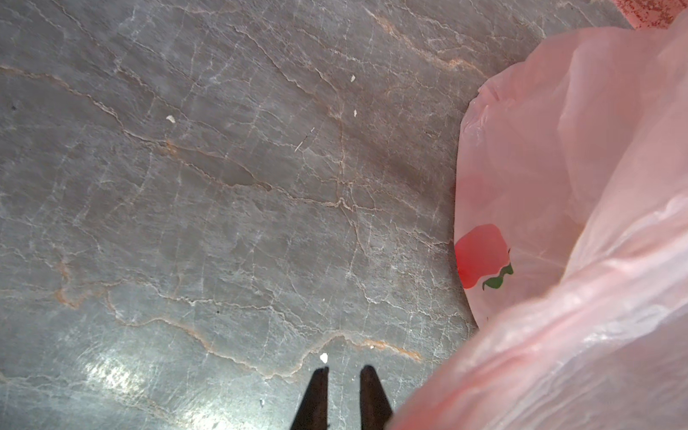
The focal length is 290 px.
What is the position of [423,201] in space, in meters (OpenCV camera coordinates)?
(0.071, -0.010, 0.255)

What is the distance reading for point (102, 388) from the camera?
0.166 meters

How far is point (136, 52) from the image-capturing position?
7.79 inches

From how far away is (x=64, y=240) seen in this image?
0.171 meters

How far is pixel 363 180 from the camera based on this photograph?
9.40 inches

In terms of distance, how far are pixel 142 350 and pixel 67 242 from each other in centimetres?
7.5

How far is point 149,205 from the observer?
18.8 cm

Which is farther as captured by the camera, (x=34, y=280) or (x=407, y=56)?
(x=407, y=56)

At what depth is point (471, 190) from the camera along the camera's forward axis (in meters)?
0.244

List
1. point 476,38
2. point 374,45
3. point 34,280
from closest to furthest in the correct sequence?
point 34,280, point 374,45, point 476,38

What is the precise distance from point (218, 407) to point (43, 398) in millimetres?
92

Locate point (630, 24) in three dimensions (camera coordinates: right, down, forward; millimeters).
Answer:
(398, -247, 402)

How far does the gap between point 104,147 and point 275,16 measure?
155 millimetres

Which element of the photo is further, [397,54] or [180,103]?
[397,54]

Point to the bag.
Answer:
(602,187)

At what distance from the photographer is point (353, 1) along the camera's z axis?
0.261 meters

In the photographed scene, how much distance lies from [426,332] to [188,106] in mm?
243

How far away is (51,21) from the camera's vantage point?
0.605 feet
